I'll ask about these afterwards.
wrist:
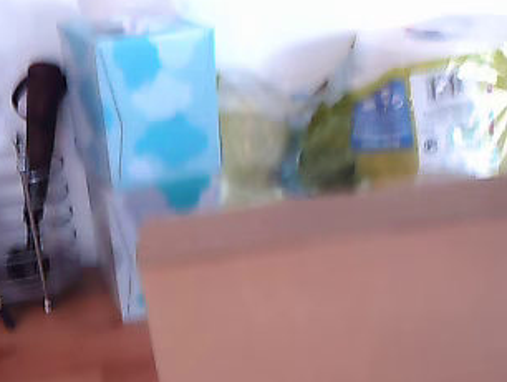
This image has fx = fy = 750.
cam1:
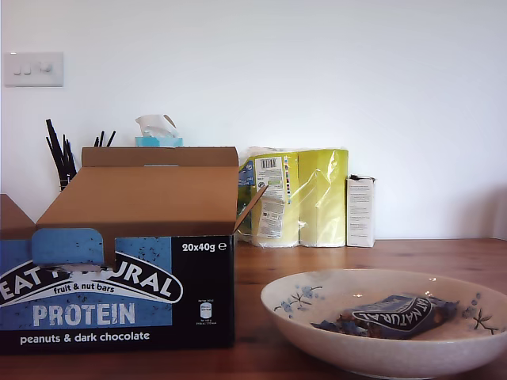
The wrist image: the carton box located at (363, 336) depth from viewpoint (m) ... 0.363
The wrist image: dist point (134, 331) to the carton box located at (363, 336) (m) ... 0.317
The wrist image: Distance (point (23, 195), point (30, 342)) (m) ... 0.145
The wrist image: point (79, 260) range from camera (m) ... 0.737
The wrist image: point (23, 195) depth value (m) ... 0.694
